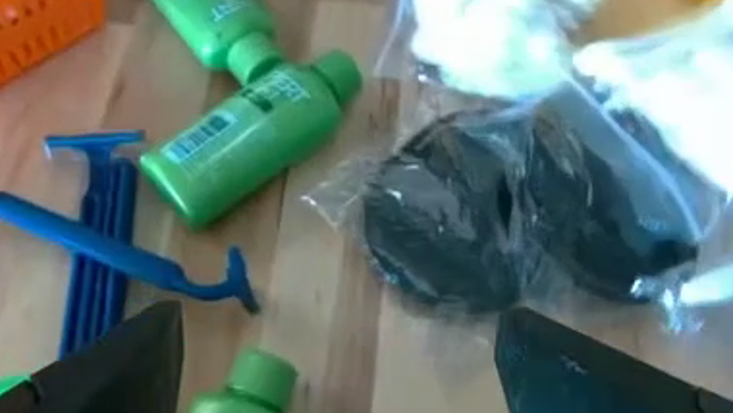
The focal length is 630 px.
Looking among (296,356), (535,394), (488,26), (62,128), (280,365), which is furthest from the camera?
(488,26)

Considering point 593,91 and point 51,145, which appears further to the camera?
point 593,91

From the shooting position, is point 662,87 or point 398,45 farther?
point 398,45

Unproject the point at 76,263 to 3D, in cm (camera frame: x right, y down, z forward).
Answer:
(-11.2, 2.2, 22.9)

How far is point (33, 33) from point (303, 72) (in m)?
0.12

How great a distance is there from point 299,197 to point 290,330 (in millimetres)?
58

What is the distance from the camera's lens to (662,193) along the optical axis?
10.07 inches

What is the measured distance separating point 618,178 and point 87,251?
0.21 meters

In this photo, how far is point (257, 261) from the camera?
9.78 inches

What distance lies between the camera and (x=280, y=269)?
24.8 centimetres

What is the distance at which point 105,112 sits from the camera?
10.85 inches

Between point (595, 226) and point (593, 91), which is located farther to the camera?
point (593, 91)

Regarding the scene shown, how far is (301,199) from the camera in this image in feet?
0.87

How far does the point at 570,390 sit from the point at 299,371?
15.6 cm

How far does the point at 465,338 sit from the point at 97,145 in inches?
6.63

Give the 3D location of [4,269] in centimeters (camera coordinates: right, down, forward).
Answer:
(-14.6, 2.5, 23.4)

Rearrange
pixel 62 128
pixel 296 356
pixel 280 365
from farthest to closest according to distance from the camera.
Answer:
pixel 62 128 > pixel 296 356 > pixel 280 365

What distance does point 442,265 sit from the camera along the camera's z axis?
245 mm

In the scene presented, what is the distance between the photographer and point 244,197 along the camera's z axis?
9.99 inches

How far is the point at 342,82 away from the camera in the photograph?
272 mm

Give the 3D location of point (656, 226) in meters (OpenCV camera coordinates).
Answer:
(0.108, 0.008, 0.251)

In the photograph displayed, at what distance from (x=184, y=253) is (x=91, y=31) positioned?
0.13m

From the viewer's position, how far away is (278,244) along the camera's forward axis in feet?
0.83
